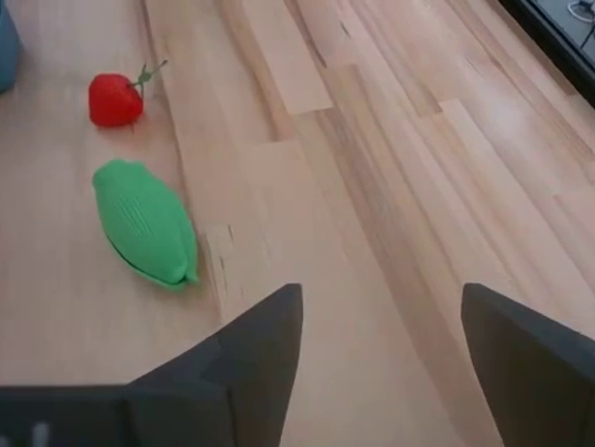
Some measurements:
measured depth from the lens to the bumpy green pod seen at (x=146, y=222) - 9.4 in
